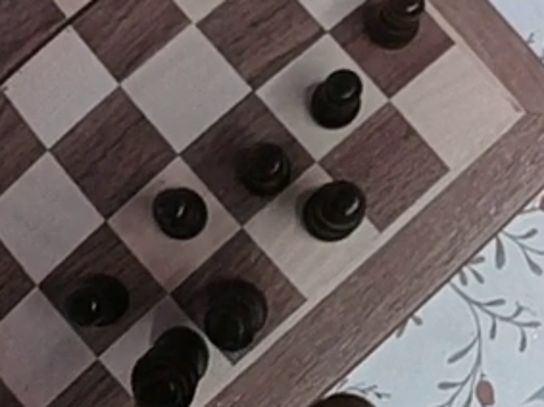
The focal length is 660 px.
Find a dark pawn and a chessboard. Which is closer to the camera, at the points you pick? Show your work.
Dark pawn: pixel (170, 371), depth ≈ 14.5 cm
Chessboard: pixel (123, 75), depth ≈ 19.4 cm
Comparison: 14.5 < 19.4
Closer to the camera: dark pawn
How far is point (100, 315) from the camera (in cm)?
18.0
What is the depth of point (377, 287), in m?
0.202
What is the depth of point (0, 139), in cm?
18.6
